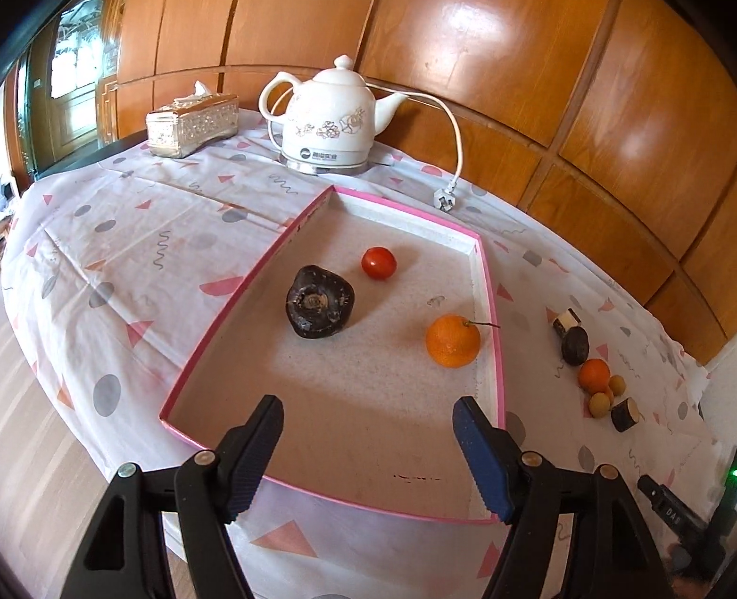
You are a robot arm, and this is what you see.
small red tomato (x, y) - (378, 262)
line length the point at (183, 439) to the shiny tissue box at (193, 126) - 52 cm
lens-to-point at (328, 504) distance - 13 cm
